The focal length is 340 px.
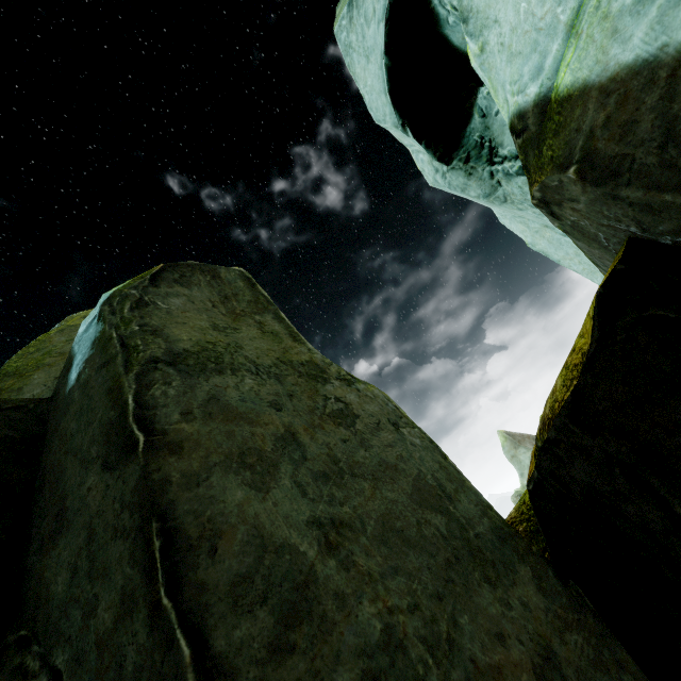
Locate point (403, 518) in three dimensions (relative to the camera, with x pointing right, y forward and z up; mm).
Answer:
(228, 1225, -641)

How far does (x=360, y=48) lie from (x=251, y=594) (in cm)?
341

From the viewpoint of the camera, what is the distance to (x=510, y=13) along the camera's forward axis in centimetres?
115

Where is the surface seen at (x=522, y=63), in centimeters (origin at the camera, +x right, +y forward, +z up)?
(63, 118, 96)

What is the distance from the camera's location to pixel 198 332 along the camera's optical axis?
1.76m

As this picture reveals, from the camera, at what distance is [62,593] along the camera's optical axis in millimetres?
982

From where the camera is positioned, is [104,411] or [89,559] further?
[104,411]

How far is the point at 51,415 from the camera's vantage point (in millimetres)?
1565

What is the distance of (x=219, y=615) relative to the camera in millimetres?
829

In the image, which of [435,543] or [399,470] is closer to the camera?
[435,543]

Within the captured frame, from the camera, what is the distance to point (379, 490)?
1293 mm

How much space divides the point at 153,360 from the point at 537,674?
65.2 inches

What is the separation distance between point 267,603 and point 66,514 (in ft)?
2.45

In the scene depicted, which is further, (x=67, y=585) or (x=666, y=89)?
(x=67, y=585)

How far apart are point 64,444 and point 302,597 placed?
1109 millimetres

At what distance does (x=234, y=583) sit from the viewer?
0.89 meters

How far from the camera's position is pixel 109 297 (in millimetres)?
1928

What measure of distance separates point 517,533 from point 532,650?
1.38 ft

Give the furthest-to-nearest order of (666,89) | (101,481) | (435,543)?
(435,543)
(101,481)
(666,89)

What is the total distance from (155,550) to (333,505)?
0.53m

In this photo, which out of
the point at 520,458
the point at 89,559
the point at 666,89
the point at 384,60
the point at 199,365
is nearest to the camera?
the point at 666,89

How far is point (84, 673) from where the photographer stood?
0.86m

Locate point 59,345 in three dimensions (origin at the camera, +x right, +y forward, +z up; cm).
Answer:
(-222, 269, -4)
